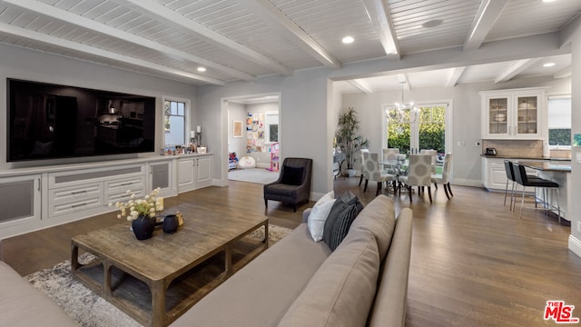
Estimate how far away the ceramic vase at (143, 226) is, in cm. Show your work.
Endpoints: (130, 225), (155, 225)
Physical size ≈ 21.6 cm
Apparent size = 155 - 130 = 25 px
Focal length ≈ 250 px
Depth = focal length * physical size / apparent size = 250 * 21.6 / 25 = 216.0 cm
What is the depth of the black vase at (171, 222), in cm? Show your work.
Endpoints: (170, 214), (170, 233)
Physical size ≈ 18.1 cm
Apparent size = 233 - 214 = 19 px
Depth = focal length * physical size / apparent size = 250 * 18.1 / 19 = 238.2 cm
